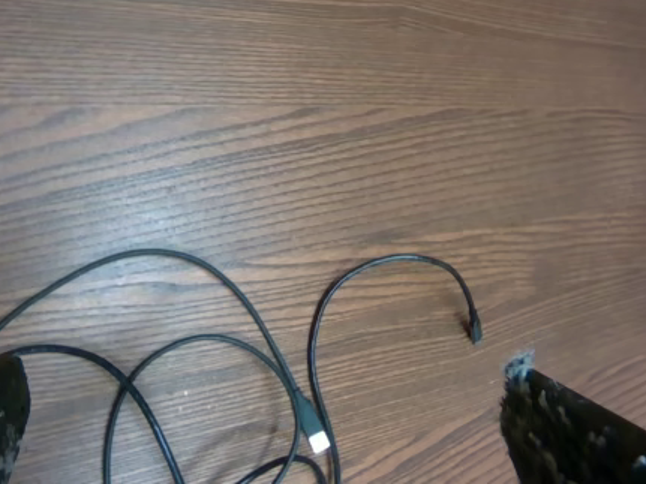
the silver-tipped plug seen at x=315, y=441 distance to camera ... 14 inches.
wrist-cam gripper alignment to the silver-tipped plug seen at x=315, y=441 ... Right by 1 inch; down by 9 inches.
